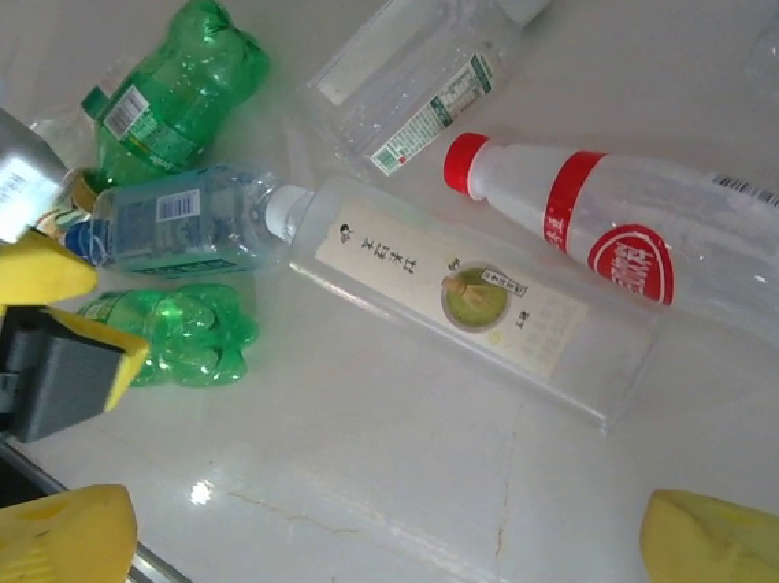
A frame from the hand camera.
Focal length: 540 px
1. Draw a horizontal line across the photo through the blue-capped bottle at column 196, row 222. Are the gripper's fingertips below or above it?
below
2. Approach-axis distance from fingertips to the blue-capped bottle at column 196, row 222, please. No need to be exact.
22 centimetres
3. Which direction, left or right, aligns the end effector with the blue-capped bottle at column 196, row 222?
left
